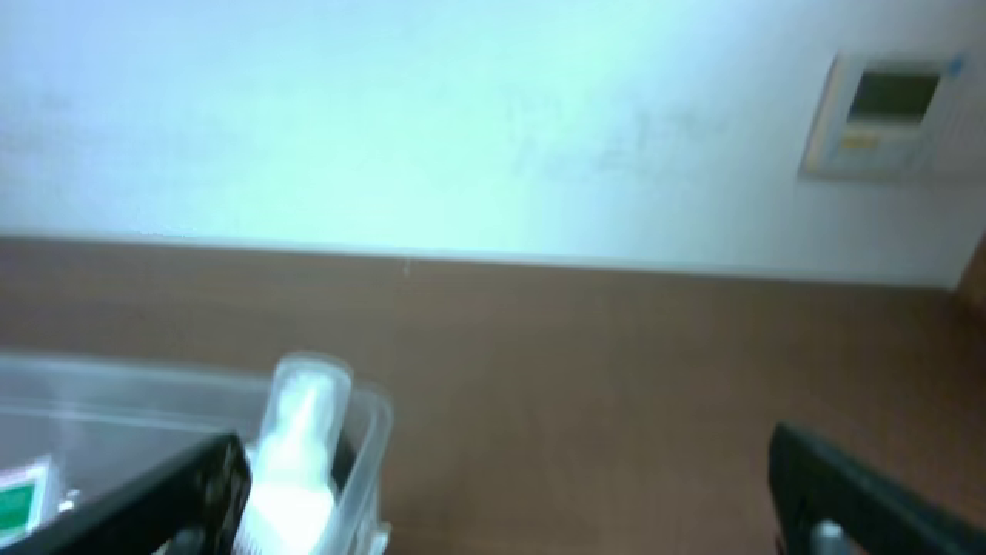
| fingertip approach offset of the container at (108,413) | 13.9 centimetres |
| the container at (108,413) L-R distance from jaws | left 20.6 centimetres |
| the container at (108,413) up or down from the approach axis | down |
